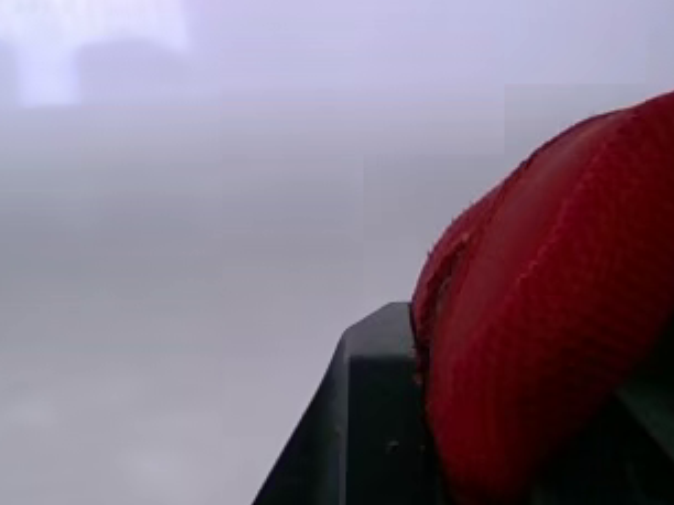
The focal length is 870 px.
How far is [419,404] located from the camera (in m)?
0.07

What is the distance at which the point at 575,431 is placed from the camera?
0.207 feet

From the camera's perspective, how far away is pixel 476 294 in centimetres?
6.8

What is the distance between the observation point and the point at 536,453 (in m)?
0.06

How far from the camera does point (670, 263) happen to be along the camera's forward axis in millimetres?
62

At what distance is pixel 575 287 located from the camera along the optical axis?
0.195 ft

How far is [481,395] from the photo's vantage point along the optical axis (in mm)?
61
